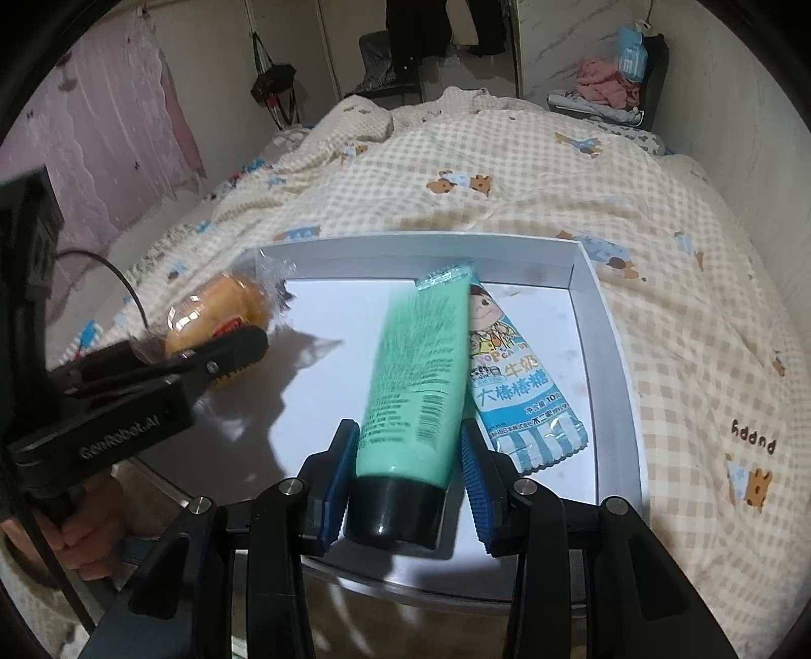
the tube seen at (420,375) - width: 4 centimetres
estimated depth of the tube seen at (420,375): 12 centimetres
